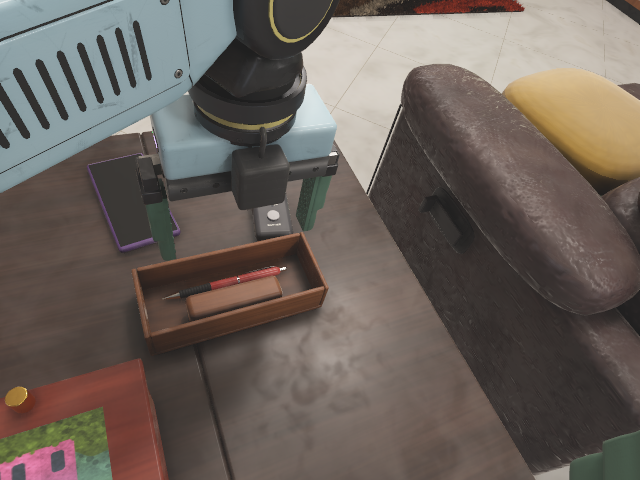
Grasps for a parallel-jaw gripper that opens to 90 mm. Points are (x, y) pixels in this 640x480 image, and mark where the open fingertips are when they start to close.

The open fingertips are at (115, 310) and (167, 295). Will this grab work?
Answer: Yes

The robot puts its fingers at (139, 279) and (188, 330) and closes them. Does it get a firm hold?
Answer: No

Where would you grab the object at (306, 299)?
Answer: [[121, 304], [203, 303]]

